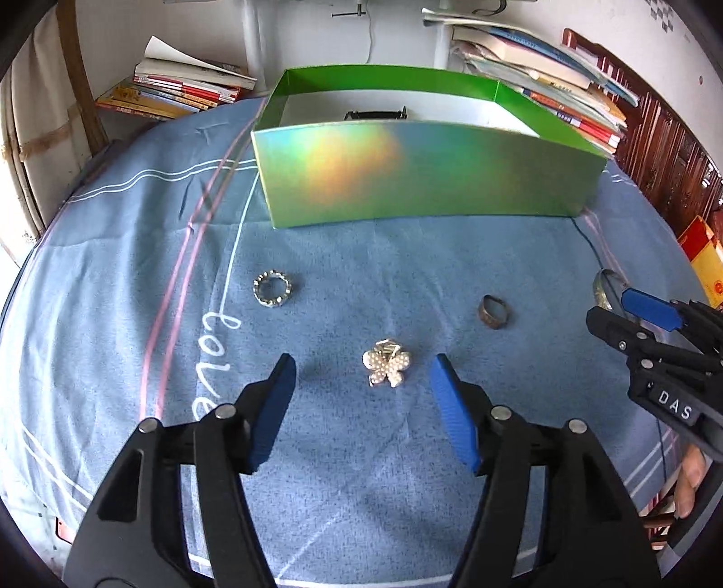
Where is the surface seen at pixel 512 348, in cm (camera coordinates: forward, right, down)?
(13.6, 8.4, 3.4)

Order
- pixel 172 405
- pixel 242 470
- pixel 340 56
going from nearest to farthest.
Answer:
pixel 242 470 < pixel 172 405 < pixel 340 56

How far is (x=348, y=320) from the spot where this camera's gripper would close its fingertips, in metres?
0.024

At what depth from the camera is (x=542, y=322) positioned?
14.5cm

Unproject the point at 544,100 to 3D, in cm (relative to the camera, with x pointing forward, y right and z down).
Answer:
(27.0, 26.9, -27.3)

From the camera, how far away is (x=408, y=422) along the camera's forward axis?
0.115 metres

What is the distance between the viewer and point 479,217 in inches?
7.68

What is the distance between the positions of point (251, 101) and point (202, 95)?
0.094 metres

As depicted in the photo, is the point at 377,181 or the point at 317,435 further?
the point at 377,181

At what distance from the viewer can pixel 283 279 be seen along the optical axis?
15.6 cm

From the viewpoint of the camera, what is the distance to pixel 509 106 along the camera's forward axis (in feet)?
0.859

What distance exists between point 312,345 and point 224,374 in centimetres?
4.9

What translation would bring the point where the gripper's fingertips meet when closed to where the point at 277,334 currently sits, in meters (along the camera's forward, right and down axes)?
(0.010, -0.044, -0.010)

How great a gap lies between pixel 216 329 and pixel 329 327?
0.065 metres

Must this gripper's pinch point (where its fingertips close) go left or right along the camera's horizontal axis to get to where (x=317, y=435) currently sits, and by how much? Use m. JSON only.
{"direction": "left", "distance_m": 0.019}

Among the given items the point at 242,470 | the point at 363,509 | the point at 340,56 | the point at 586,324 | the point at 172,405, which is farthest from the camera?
the point at 340,56

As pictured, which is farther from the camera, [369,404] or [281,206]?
[281,206]

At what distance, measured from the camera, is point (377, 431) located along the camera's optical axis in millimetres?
113

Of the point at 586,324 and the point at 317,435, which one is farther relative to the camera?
the point at 586,324

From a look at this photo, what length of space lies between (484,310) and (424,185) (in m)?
0.087

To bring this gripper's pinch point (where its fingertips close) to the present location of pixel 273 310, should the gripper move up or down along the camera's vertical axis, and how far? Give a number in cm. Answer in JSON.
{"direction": "up", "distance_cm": 2.2}

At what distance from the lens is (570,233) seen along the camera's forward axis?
0.634 feet

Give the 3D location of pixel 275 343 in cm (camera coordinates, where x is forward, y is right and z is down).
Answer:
(13.7, -4.4, 2.9)

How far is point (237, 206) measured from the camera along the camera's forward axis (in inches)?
7.87

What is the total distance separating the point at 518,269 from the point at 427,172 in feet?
0.293

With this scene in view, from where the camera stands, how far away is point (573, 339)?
0.137 metres

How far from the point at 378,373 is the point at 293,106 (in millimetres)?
303
